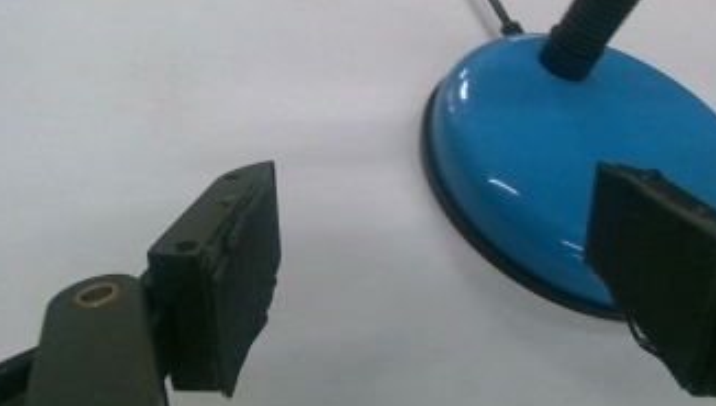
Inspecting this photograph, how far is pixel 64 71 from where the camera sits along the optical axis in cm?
19.5

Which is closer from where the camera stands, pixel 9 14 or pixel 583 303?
pixel 583 303

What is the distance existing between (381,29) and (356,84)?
49 mm

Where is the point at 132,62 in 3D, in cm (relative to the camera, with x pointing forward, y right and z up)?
(20.4, -9.5, 5.9)

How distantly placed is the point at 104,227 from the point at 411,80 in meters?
0.143

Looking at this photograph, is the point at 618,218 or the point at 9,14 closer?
the point at 618,218

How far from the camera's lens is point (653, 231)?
80 millimetres

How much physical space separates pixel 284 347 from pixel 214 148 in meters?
0.082

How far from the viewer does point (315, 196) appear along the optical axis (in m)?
0.175

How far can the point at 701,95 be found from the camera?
0.257 m

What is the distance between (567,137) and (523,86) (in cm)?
3.0

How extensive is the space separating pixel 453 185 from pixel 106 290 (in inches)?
4.99

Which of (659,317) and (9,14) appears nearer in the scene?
(659,317)

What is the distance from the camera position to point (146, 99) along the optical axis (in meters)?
0.192

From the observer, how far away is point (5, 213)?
15.4 cm

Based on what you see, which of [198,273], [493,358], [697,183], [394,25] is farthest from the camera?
[394,25]

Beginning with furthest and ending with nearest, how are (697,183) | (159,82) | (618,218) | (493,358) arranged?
(159,82) > (697,183) > (493,358) > (618,218)

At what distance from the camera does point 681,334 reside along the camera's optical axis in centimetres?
7.2

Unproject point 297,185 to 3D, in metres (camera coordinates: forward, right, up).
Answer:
(0.177, -0.022, 0.007)

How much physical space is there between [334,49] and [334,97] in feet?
0.117

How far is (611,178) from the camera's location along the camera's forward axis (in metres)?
0.093

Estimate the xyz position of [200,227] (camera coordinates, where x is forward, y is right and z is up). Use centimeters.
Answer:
(7.4, -2.4, -0.4)

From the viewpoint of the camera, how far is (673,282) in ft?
0.246
